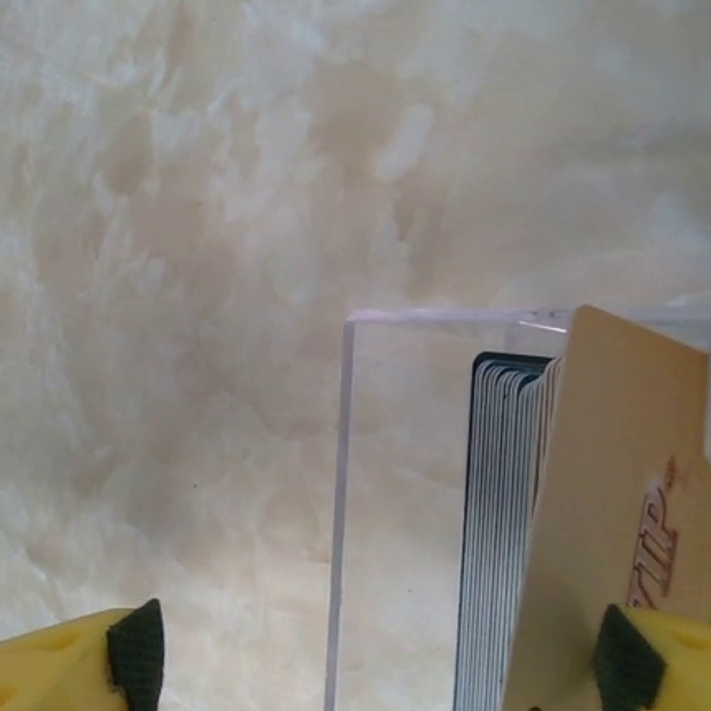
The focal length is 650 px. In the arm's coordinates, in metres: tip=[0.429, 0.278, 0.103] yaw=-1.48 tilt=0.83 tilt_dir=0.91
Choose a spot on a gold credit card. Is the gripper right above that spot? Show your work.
Gold credit card: at (614, 489)
Spot straight below the gripper: (597, 556)
Error right in the image ≈ 0.021 m
Error up in the image ≈ 0.020 m
Image right, in the arm's axes = (cos(yaw), sin(yaw)) = (cos(-1.48), sin(-1.48)) = (0.091, -0.996)
Image up, in the arm's axes = (-sin(yaw), cos(yaw)) = (0.996, 0.091)
Move = error right × image right + error up × image up = 0.021 × (0.091, -0.996) + 0.020 × (0.996, 0.091) = (0.022, -0.019) m
Target = tip + move = (0.429, 0.278) + (0.022, -0.019) = (0.451, 0.259) m
Distance to move = √(0.022² + (-0.019)²) = 0.029 m
Lined up (within 0.02 m)? 0.029 ≥ 0.02, so no
